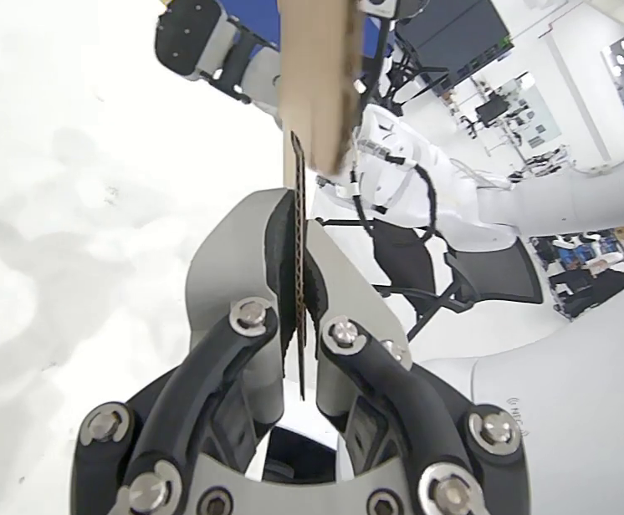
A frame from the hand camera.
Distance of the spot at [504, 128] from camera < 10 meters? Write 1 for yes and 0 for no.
1
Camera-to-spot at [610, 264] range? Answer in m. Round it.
Roughly 5.1 meters from the viewpoint.
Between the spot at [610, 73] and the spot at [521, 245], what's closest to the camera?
The nearer one is the spot at [521, 245].
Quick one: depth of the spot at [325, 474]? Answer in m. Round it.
Close to 1.0 meters.
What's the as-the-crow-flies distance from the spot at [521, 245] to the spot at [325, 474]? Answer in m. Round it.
About 1.3 meters apart.
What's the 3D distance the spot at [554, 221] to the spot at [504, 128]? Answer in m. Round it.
Somewhere around 6.3 meters.
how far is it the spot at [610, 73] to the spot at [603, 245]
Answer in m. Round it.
My estimate is 2.6 meters.
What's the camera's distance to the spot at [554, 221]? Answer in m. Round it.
It's about 0.5 meters away.
